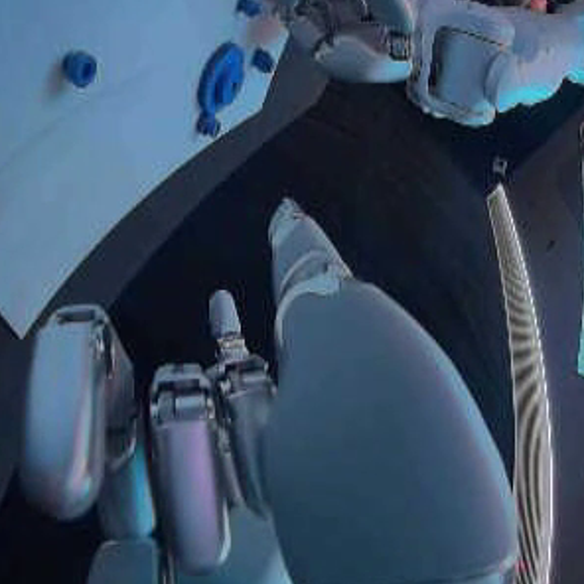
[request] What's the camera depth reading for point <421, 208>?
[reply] Roughly 147 centimetres.
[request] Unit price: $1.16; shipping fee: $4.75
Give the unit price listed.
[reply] The unit price listed is $1.16.
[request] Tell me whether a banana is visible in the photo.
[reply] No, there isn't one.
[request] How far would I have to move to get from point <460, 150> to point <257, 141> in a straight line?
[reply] I'd say 289 centimetres.
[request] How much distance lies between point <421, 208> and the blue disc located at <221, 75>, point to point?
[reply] Best guess: 151 centimetres.
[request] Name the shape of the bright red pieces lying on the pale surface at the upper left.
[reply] The pieces there are blue, and roundish.
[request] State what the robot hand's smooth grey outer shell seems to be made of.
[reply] Hard plastic or metal
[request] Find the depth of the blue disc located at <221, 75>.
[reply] Depth: 23 centimetres.
